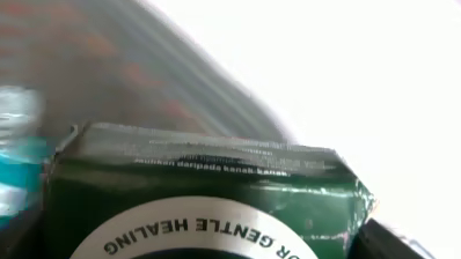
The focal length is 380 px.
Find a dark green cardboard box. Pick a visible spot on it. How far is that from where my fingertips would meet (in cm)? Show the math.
Where the fingertips would meet: at (193, 219), depth ~ 9.5 cm
Dark green cardboard box: at (206, 190), depth ~ 6.9 cm
Ahead = object depth - fingertip depth = 6.9 - 9.5 = -2.6 cm
Right of the fingertips ~ 0.3 cm
Down from the fingertips ~ -1.5 cm
Total distance = sqrt(ahead**2 + right**2 + down**2) = sqrt((-2.6)**2 + 0.3**2 + (-1.5)**2) = 3.0 cm
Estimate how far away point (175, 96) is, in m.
0.269
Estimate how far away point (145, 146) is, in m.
0.081
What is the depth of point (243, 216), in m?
0.070
